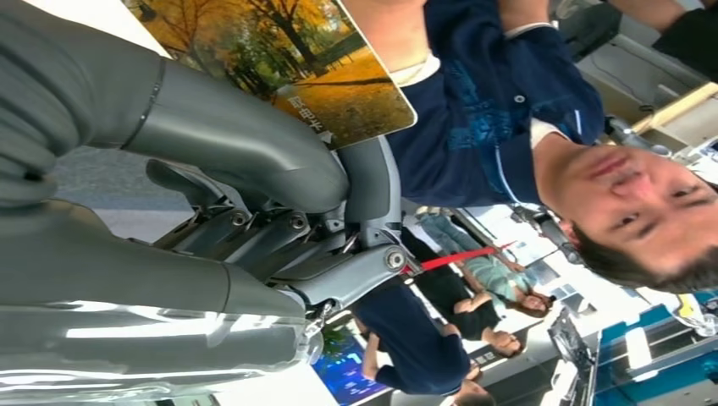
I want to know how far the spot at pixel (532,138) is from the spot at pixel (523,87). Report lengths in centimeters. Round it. 10 centimeters
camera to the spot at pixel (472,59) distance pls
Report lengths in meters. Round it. 0.59 meters
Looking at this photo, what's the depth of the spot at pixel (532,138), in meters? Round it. 0.57 meters
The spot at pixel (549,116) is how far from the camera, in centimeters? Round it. 61 centimeters
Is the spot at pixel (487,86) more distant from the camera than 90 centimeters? no
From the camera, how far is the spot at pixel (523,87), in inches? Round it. 24 inches
